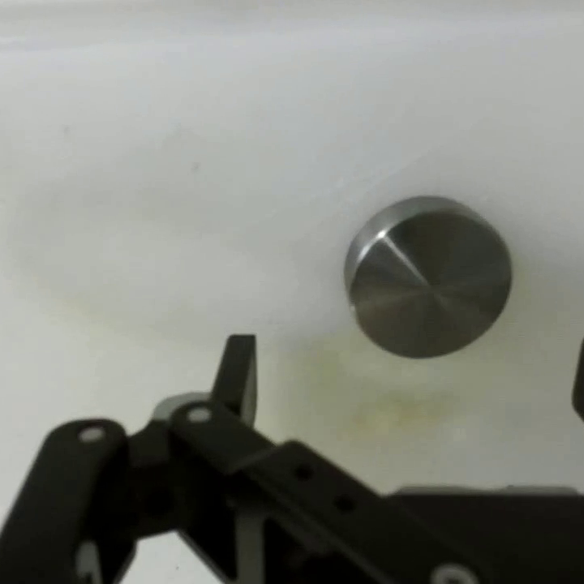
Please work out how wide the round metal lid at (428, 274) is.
4.5 centimetres
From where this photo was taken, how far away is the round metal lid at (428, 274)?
16.5 centimetres
